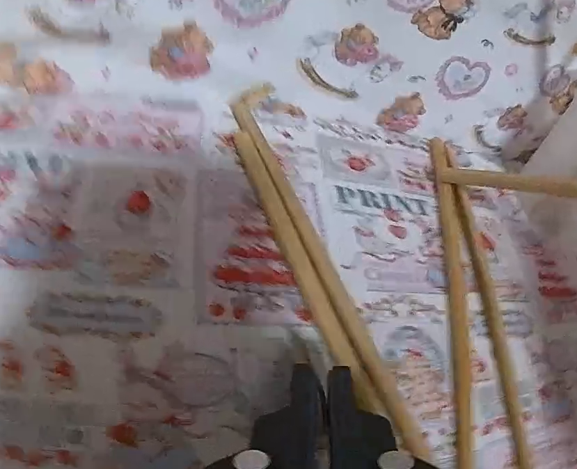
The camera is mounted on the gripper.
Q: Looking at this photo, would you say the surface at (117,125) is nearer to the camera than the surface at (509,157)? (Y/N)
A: Y
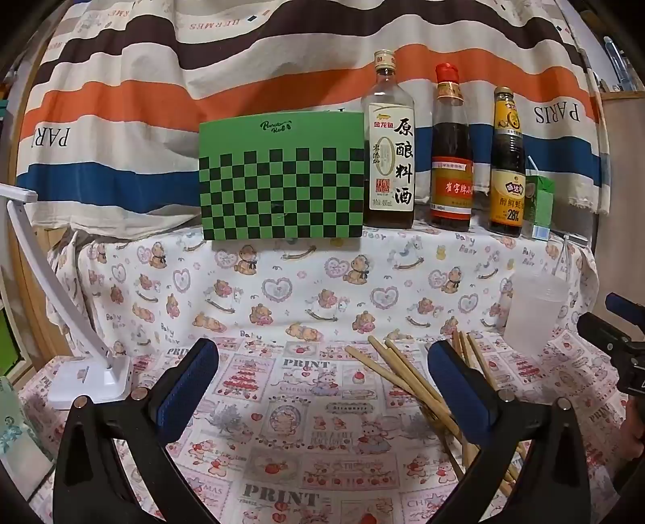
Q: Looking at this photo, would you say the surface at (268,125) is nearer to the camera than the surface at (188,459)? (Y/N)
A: N
